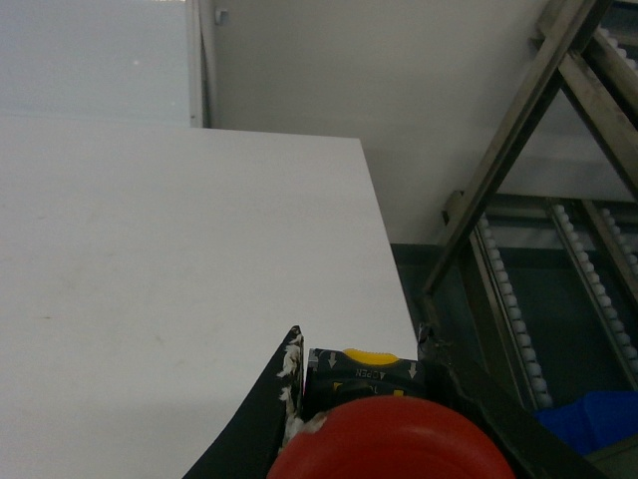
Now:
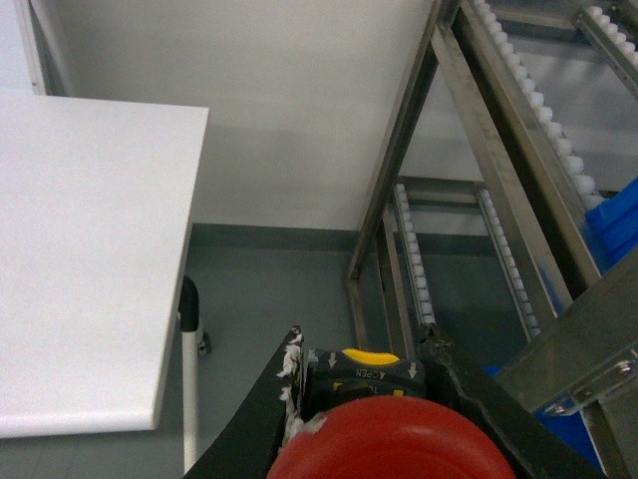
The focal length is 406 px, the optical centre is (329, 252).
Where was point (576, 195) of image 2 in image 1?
out of view
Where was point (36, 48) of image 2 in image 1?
[202, 83]
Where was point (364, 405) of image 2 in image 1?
on the gripper
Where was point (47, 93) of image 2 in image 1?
[203, 125]
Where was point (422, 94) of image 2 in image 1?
[535, 118]
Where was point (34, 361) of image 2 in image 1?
hidden
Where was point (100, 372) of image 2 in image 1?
hidden
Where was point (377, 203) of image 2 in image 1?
[468, 221]
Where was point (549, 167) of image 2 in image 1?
out of view
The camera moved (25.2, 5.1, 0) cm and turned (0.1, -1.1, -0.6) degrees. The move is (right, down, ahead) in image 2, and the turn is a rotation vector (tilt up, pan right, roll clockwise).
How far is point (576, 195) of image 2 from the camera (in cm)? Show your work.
Match in image 1: out of view, so can't triangulate
Depth by eye ~ 52.2 cm
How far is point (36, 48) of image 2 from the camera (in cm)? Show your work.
Match in image 1: (202, 83)
Lens distortion: small
With the camera's turn undone = (202, 83) rotated by (-0.1, 1.1, 0.6) degrees = (212, 84)
Parallax in x = 212 - 36 = 176 px
Pixels from centre = 212 - 329 = -117 px
Depth = (focal length * move right - pixels from centre * move ahead) / parallax = (406 * 25.2 - (-117) * 0) / 176 = (10231.2 - 0) / 176 = 10231.2 / 176 = 58.1 cm
